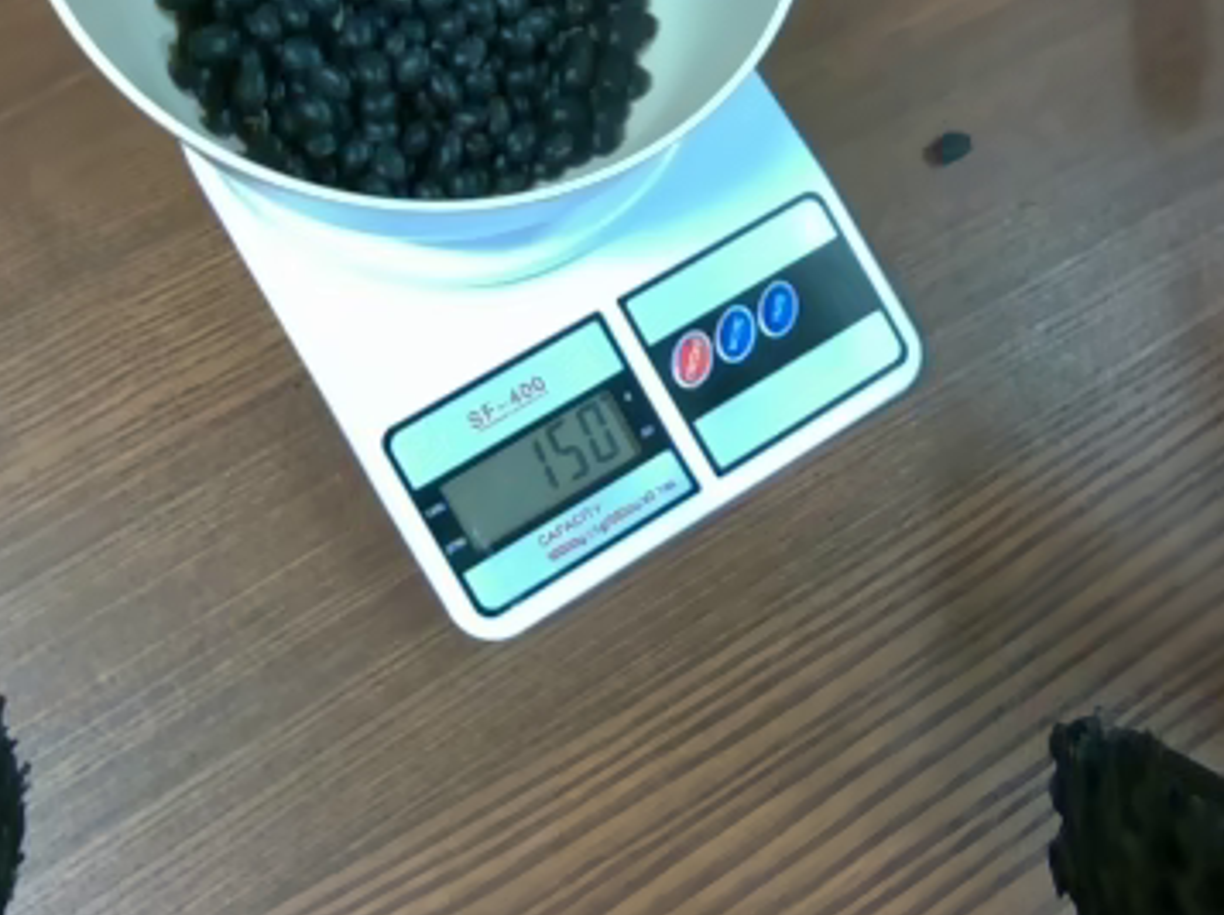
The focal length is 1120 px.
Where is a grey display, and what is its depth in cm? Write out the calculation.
Pixel: (577, 450)
Edge pixels: (462, 520), (625, 420)
Size in pixels = √((625 − 462)² + (520 − 420)²) = 191 px
True size ≈ 5.1 cm
Depth = focal length × true size ÷ size in pixels = 1120 × 5.1 ÷ 191 = 29.9 cm
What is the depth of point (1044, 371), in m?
0.338
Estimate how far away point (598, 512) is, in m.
0.293
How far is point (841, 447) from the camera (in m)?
0.324
